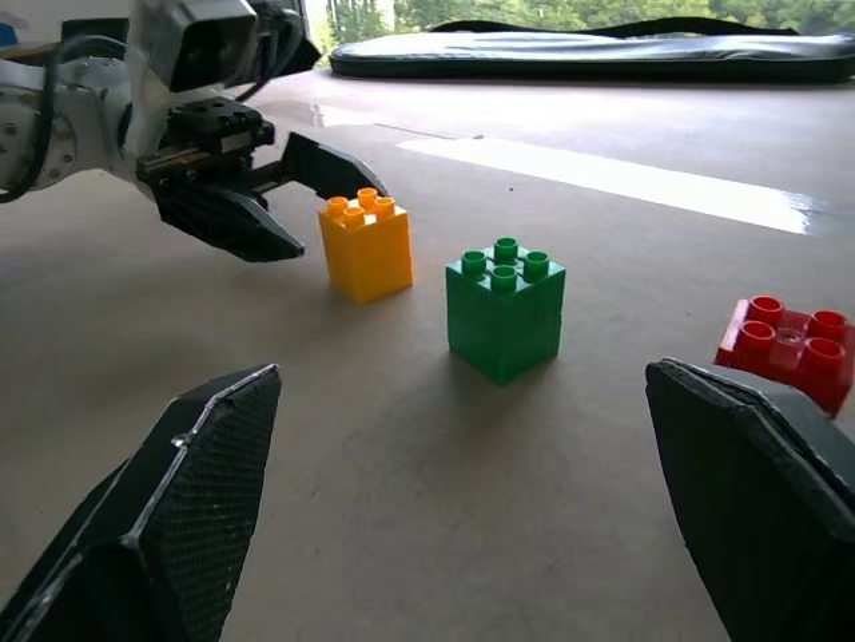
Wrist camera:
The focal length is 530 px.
Q: Seen from the wrist camera, is moving the yellow brick at (366, 228) toward the red cube at (803, 351) a move to the right or to the left?
A: right
Q: Which vertical direction in the frame gets the red cube at (803, 351) over to the yellow brick at (366, 228)?
A: up
Q: right or left: where does the green brick at (505, 304) have to go to get to the yellow brick at (366, 228)?
A: left
